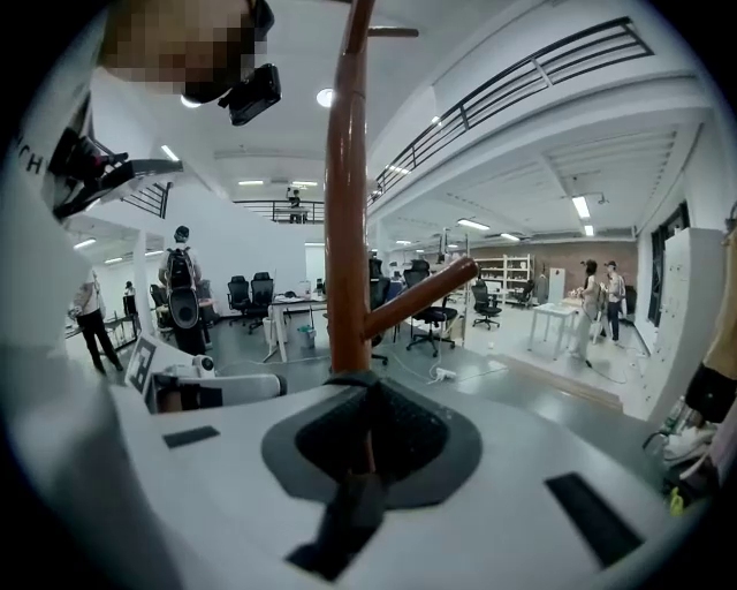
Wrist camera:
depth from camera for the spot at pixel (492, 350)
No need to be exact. 258 cm or so.
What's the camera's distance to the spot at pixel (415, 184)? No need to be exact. Close to 284 cm.
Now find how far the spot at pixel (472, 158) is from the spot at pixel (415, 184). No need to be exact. It's about 126 cm.
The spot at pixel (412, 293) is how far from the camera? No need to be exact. Roughly 11 cm.
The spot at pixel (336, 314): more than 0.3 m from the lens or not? nope
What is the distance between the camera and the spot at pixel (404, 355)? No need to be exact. It's about 216 cm away.
